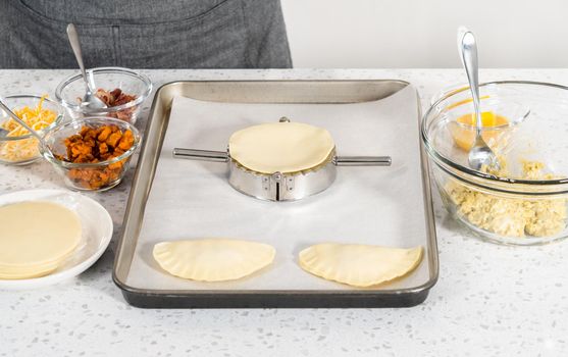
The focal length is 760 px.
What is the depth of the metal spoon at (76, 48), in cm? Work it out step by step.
Opposite edges: (67, 24), (101, 108)
Real size across the view ≈ 14.8 cm
Apparent size = √((101 - 67)² + (108 - 24)²) = 91 px
Depth = focal length · real size / apparent size = 760 · 14.8 / 91 = 123.6 cm
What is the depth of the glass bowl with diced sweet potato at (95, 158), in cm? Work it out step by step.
Opposite edges: (39, 146), (139, 146)
Real size across the view ≈ 14.3 cm
Apparent size = 139 - 39 = 100 px
Depth = focal length · real size / apparent size = 760 · 14.3 / 100 = 108.7 cm
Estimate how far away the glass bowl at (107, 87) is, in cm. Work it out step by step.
Opposite edges: (56, 88), (147, 98)
Real size across the view ≈ 15.5 cm
Apparent size = √((147 - 56)² + (98 - 88)²) = 92 px
Depth = focal length · real size / apparent size = 760 · 15.5 / 92 = 128.0 cm
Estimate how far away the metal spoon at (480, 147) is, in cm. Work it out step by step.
Opposite edges: (459, 30), (484, 171)
Real size across the view ≈ 20.3 cm
Apparent size = √((484 - 459)² + (171 - 30)²) = 143 px
Depth = focal length · real size / apparent size = 760 · 20.3 / 143 = 107.9 cm
